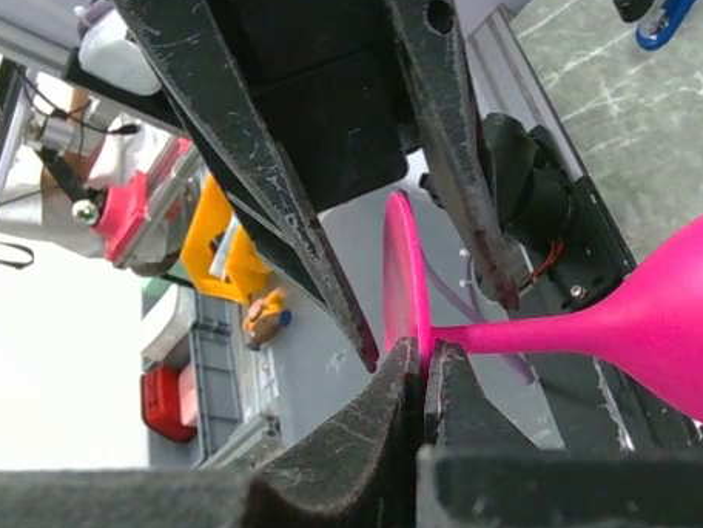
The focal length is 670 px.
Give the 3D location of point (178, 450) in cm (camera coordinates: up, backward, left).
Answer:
(-71.7, -270.1, 65.3)

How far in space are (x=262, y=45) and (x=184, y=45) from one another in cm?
2.4

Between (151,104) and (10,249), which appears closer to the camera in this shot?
(151,104)

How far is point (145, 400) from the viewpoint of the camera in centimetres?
274.4

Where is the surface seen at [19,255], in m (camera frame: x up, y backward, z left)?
(0.034, -3.052, 1.373)

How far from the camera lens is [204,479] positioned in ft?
0.114

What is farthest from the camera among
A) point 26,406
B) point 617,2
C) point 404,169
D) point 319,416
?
point 26,406

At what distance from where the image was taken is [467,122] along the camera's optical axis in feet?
0.589

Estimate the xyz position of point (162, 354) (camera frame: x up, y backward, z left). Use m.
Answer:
(-0.362, -2.824, 0.740)

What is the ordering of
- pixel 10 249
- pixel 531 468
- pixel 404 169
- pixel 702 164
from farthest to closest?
1. pixel 10 249
2. pixel 702 164
3. pixel 404 169
4. pixel 531 468

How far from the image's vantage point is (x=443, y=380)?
111 millimetres

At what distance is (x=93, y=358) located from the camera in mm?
2871

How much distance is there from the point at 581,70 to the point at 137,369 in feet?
8.605

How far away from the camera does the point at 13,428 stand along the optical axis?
2559 millimetres

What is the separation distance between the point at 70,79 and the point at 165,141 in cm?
96.5

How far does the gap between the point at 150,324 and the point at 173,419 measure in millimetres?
461

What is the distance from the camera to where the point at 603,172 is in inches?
22.50

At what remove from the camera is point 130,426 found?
2.754 m

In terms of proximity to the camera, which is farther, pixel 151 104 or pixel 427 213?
pixel 427 213

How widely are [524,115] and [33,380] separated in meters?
2.507

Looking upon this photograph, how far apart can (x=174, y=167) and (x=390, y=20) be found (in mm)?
1316

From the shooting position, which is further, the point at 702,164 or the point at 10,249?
the point at 10,249

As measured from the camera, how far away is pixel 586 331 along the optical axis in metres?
0.165
